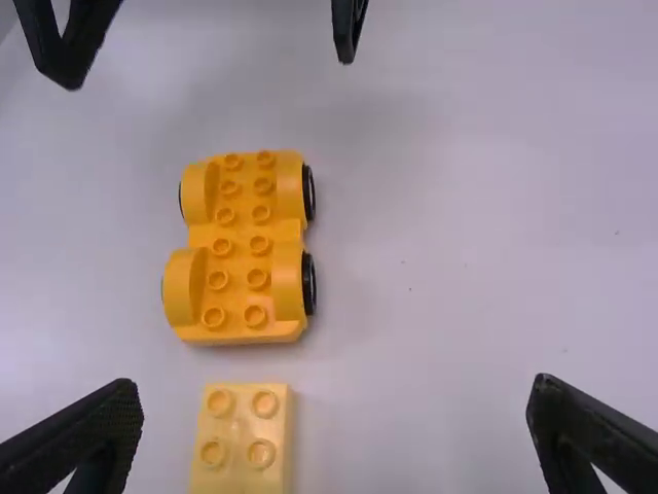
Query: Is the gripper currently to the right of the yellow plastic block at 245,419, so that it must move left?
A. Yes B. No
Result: A
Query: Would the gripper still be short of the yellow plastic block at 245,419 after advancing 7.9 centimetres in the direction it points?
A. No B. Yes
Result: A
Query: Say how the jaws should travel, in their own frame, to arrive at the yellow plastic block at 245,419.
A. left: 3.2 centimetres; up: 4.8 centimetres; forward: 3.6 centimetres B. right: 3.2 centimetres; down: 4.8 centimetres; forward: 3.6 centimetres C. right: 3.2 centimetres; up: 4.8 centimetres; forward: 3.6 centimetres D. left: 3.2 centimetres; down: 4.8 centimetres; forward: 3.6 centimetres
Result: D
